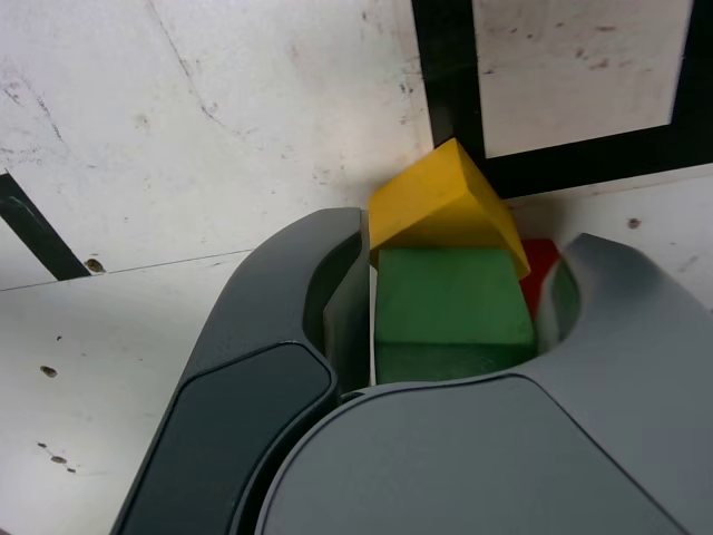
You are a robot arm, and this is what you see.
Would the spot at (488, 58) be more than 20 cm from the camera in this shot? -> Nope
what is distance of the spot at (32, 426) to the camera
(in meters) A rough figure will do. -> 0.30 m
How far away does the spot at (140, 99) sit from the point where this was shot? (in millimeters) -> 156 mm
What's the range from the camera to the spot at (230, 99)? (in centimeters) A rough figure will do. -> 15 cm
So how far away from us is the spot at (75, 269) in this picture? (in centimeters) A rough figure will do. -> 21 cm
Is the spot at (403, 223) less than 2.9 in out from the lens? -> Nope
